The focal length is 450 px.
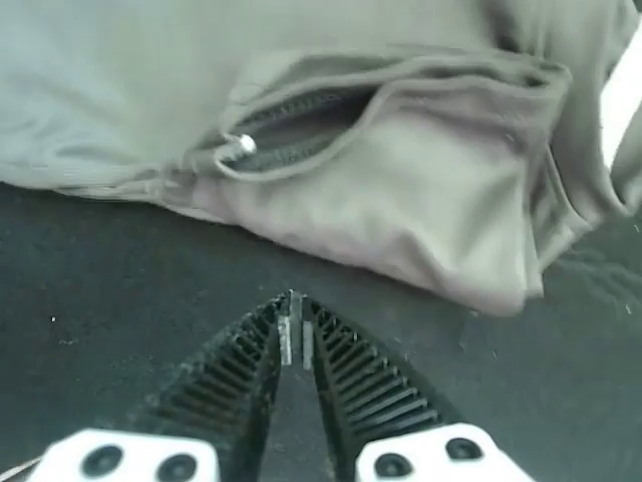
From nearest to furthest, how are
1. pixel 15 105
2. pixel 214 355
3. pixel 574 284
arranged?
pixel 214 355 → pixel 15 105 → pixel 574 284

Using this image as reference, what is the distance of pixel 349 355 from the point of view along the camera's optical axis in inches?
4.22

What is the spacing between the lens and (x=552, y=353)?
211 mm

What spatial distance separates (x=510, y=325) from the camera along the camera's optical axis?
0.205 metres

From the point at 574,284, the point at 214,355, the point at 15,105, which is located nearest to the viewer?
the point at 214,355

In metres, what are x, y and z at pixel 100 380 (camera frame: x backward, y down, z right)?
(-0.203, 0.062, -0.104)

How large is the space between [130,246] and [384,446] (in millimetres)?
143

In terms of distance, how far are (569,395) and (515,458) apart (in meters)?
0.044

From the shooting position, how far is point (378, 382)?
0.319ft

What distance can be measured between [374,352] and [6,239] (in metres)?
0.159

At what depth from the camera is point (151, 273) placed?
18.7 cm

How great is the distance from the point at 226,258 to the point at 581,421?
190 mm

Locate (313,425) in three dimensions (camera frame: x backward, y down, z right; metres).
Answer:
(-0.218, 0.088, -0.009)

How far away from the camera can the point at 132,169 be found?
16.0 centimetres

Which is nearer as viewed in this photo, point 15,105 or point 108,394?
point 15,105

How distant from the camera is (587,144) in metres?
0.146

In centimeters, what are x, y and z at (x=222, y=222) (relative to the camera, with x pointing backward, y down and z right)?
(-17.7, -0.7, -4.3)

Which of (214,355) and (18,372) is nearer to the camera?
(214,355)

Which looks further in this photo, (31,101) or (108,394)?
(108,394)

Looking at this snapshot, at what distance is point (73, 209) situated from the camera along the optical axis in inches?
6.96

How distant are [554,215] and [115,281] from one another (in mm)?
170

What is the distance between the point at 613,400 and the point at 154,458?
22.8cm

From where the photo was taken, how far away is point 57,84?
15.7 centimetres
